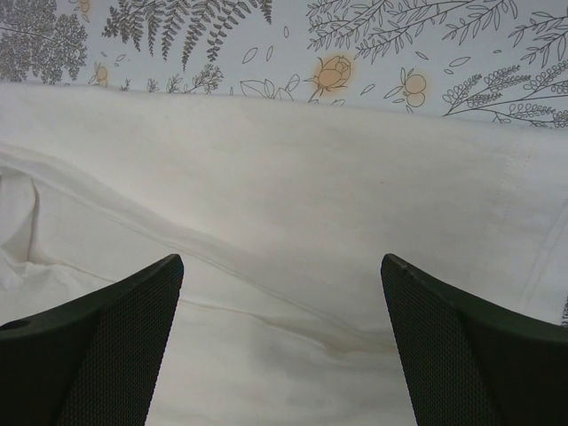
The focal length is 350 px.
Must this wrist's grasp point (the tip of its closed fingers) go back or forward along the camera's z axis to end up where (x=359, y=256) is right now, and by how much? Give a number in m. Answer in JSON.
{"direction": "forward", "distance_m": 0.050}

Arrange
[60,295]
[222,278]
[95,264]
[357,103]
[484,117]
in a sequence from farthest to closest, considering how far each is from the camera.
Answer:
[60,295]
[95,264]
[222,278]
[357,103]
[484,117]

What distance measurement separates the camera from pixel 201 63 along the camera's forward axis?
0.745ft

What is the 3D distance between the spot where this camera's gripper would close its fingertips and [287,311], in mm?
83

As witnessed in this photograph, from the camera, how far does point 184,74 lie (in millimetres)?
233

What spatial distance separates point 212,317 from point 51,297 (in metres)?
0.176

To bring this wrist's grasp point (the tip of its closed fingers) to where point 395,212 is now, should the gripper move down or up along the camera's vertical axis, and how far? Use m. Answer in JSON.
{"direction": "up", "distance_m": 0.021}

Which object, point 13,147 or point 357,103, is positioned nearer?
point 357,103

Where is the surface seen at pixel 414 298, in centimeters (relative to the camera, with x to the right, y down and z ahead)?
(4.2, 2.6, 11.2)

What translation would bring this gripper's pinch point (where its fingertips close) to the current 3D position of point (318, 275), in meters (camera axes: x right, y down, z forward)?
(0.022, 0.016, 0.061)

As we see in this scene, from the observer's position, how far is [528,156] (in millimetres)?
162

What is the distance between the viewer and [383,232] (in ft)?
0.631

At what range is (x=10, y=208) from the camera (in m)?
0.327

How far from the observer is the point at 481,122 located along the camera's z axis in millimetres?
168

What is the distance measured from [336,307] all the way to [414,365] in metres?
0.098

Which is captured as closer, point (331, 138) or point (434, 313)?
point (434, 313)

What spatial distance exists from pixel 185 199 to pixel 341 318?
13.1cm

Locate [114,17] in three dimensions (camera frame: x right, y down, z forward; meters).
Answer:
(-0.124, -0.146, 0.252)

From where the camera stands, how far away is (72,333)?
73 mm

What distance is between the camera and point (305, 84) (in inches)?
7.92

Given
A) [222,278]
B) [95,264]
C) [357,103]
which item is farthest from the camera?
[95,264]

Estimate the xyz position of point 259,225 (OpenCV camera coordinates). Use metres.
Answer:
(-0.016, 0.006, 0.223)

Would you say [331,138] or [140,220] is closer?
[331,138]

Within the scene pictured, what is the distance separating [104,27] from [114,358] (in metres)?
0.260

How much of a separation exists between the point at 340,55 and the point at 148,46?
139 mm

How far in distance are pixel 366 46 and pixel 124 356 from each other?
18.1cm

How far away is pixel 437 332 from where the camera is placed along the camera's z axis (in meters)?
0.095
